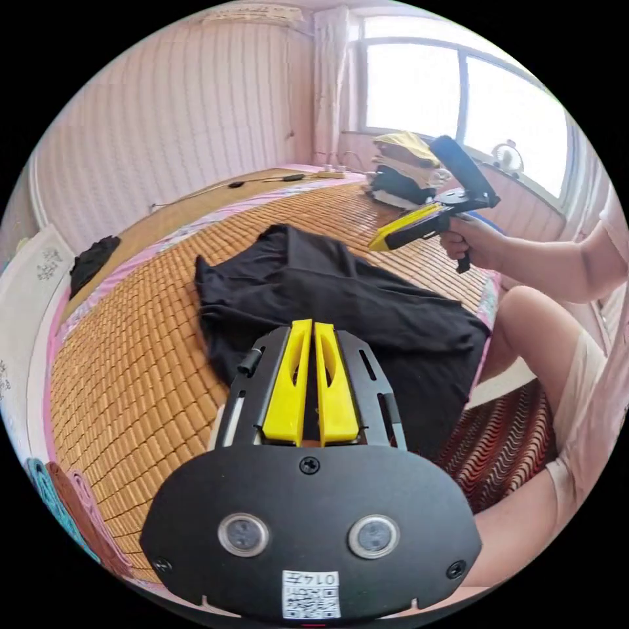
Find the depth of the surface at <238, 350>. Measure in cm.
Answer: Roughly 26.6 centimeters
What's the distance from my viewpoint to the surface at <178, 266> (cm)?
Answer: Roughly 42.8 centimeters
how far away is the surface at <341, 177> from the surface at <219, 337>
Measure in cm.
Answer: Roughly 124.8 centimeters
Please compare the surface at <280, 452> and the surface at <369, 226> and say which is nearer to the camera.
Answer: The surface at <280, 452>
Can you measure the surface at <178, 266> to the surface at <238, 350> (cm)?
Answer: Roughly 37.8 centimeters
Which one is closer up, the surface at <341, 177> or the surface at <412, 374>?
Answer: The surface at <412, 374>
